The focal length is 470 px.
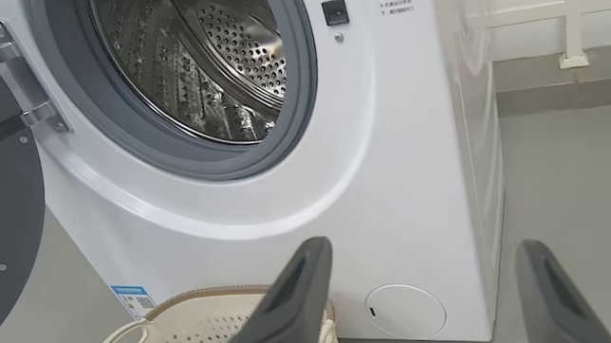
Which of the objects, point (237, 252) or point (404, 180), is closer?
point (404, 180)

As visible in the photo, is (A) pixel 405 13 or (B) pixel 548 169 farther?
(B) pixel 548 169

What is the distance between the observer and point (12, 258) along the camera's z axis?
1.965ft

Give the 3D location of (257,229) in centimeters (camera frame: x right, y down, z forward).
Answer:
(-5.7, 7.1, 62.1)

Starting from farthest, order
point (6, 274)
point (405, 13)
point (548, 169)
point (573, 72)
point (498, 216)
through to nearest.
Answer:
point (573, 72)
point (548, 169)
point (498, 216)
point (6, 274)
point (405, 13)

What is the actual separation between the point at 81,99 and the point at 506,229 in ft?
2.096

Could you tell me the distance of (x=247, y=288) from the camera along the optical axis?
0.663 meters

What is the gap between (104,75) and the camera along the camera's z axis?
631mm

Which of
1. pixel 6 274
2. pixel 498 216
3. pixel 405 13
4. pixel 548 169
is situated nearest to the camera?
pixel 405 13

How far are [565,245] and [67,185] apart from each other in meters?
0.714

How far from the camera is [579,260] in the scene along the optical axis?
0.654 metres

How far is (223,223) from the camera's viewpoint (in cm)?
64.6

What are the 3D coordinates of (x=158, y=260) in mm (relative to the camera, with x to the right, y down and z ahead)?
(-196, 121, 711)

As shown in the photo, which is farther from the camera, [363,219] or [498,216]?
[498,216]

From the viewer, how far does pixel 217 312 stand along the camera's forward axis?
0.700 meters

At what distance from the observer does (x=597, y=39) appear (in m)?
1.146

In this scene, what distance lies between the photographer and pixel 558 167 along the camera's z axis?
0.874 metres

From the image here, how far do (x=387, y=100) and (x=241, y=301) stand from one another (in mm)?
372

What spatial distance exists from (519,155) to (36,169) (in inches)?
32.66

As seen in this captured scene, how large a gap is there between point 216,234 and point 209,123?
0.146 meters

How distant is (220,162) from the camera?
59.5 centimetres

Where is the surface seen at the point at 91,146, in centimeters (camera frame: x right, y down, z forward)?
(-25.7, -3.2, 65.1)

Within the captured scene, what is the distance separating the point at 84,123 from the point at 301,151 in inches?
10.78
